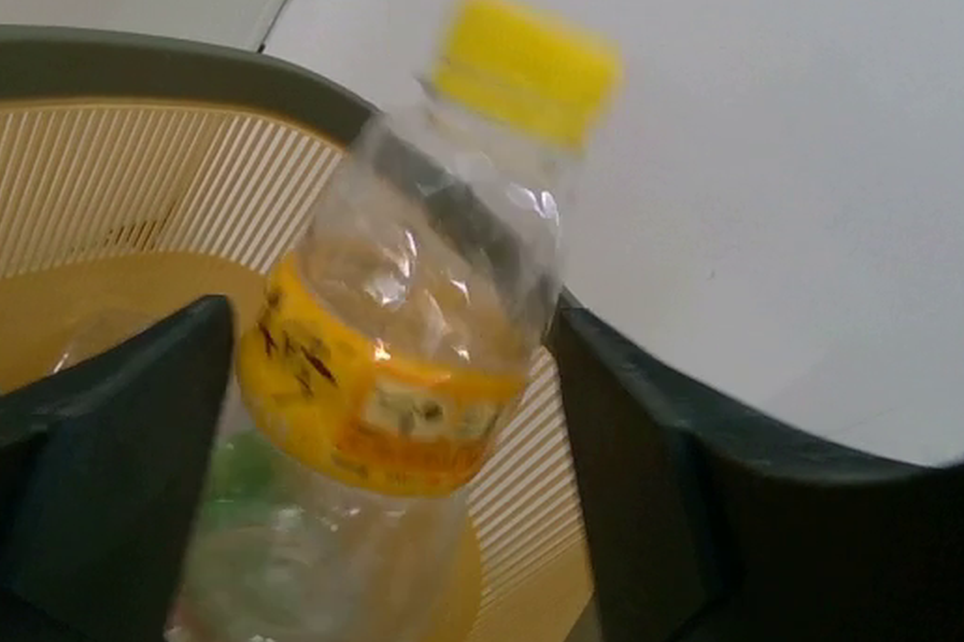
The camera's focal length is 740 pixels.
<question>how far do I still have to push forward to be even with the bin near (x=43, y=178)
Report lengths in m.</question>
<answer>0.107</answer>
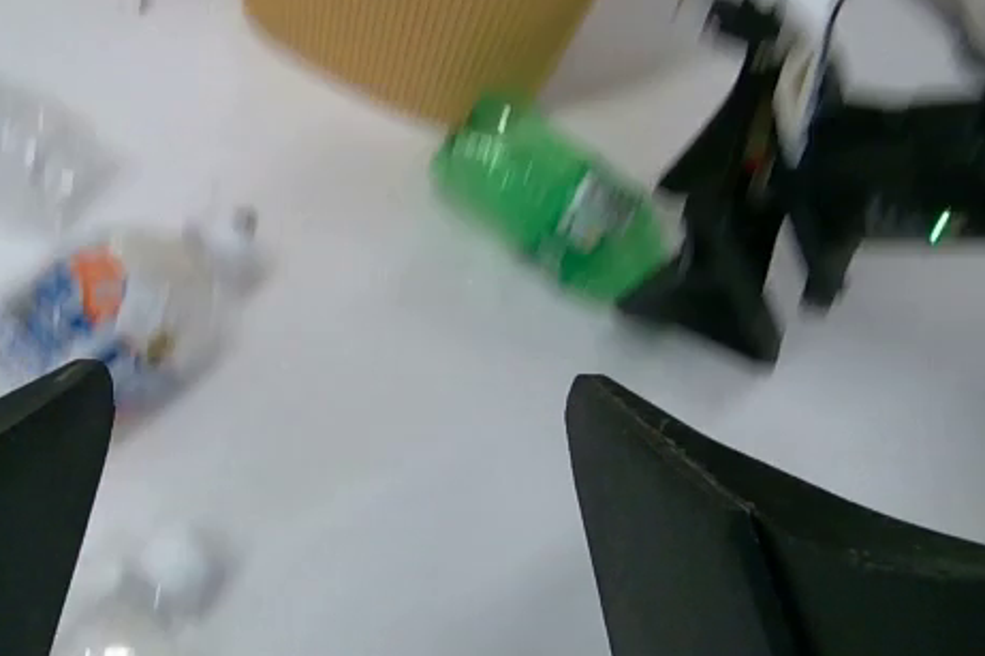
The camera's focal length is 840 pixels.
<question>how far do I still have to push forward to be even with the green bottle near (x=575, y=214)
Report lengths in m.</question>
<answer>0.214</answer>
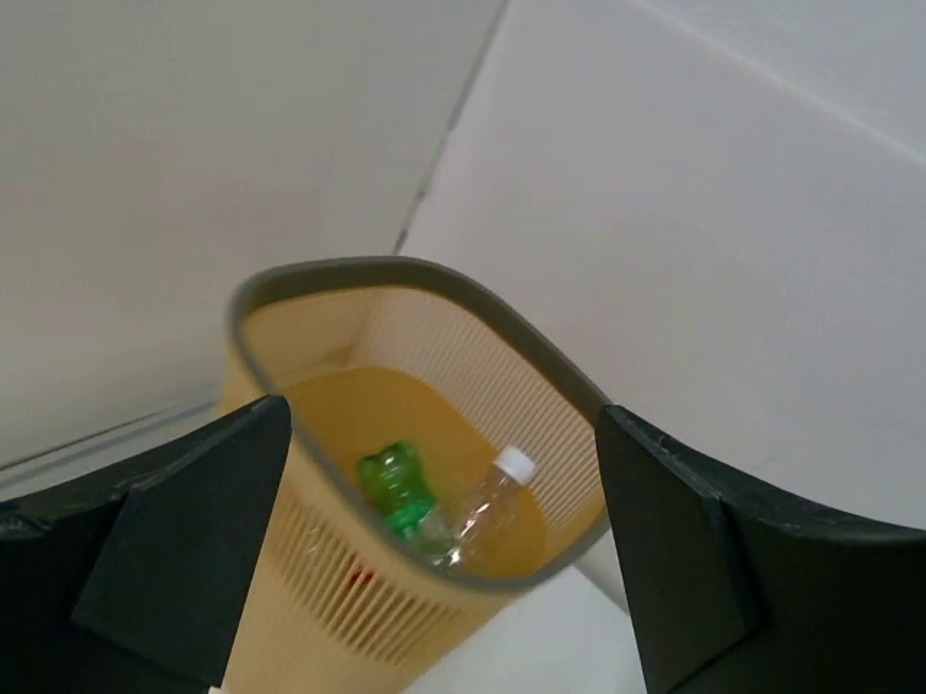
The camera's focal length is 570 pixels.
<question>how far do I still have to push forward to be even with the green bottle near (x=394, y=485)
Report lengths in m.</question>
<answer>0.147</answer>
